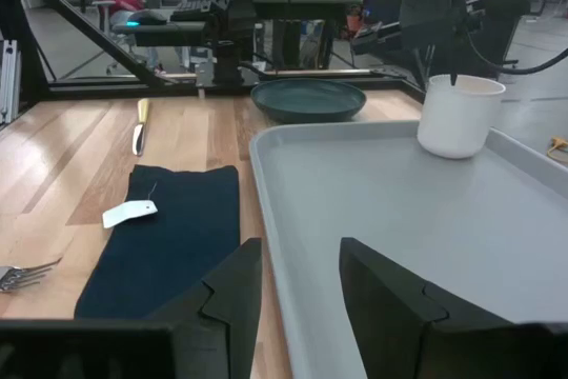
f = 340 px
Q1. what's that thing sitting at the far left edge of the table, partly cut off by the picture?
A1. it's a metal fork, with its prongs pointing to the right.

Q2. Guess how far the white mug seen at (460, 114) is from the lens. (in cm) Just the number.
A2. 40.9

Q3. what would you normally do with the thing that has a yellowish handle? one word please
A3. cutting

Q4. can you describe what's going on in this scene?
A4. a robot gripper is hovering over a wooden table with a big grey tray on the right and a dark folded cloth with a white tag on the left. there's also some cutlery, a dark round plate and a white cup around the table. the background looks like a workshop or lab with other equipment.

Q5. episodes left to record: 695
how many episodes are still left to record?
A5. there are 695 episodes left to record.

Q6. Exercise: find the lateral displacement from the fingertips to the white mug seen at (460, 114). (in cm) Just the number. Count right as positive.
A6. 21.9

